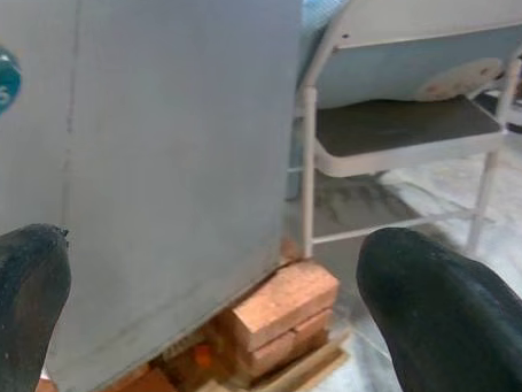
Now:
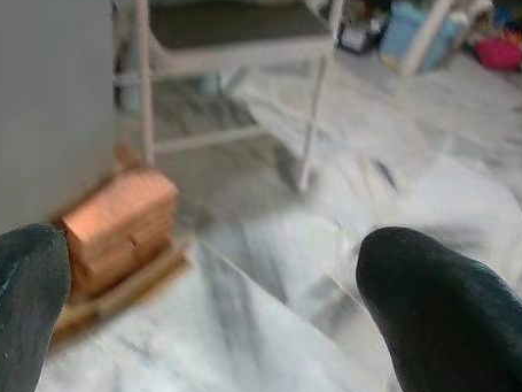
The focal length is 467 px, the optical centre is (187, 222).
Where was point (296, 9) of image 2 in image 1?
[460, 105]
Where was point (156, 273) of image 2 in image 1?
[314, 362]
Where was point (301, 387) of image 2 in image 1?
out of view
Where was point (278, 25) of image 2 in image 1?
[441, 124]
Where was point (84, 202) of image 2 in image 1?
[251, 294]
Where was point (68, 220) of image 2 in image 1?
[238, 311]
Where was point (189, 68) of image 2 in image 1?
[353, 170]
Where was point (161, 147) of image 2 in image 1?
[320, 242]
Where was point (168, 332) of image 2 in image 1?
out of view
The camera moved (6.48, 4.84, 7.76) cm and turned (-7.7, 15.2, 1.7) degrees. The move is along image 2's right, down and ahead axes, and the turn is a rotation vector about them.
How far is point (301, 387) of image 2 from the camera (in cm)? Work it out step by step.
In image 1: out of view, so can't triangulate
Depth ≈ 84.6 cm
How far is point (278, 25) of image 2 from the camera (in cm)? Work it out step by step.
In image 1: (441, 124)
Lens distortion: small
With the camera's turn undone = (441, 124) rotated by (7.7, -15.2, -1.7) degrees = (300, 64)
Shift in y = 64 − 25 = 39 px
Pixels from centre = 64 − 222 = -158 px
Depth = (focal length × move down − pixels from centre × move ahead) ÷ shift = (467 × 4.84 − (-158) × 7.76) ÷ 39 = (2260.28 − (-1226.08)) ÷ 39 = 3486.36 ÷ 39 = 89.4 cm
